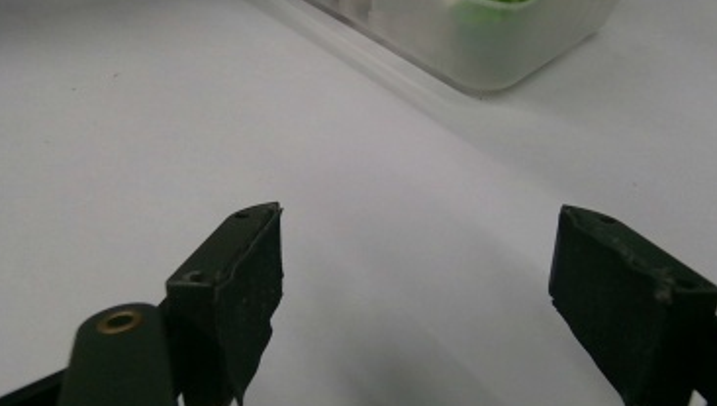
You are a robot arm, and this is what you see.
distance camera to the point at <692, 175> - 18 cm.
distance camera to the point at <359, 389> - 12 cm.
distance camera to the point at <404, 395> - 12 cm.
distance camera to the point at <437, 40> - 21 cm.
distance camera to the point at <281, 116> - 21 cm.
distance camera to the point at <500, 81> - 21 cm.
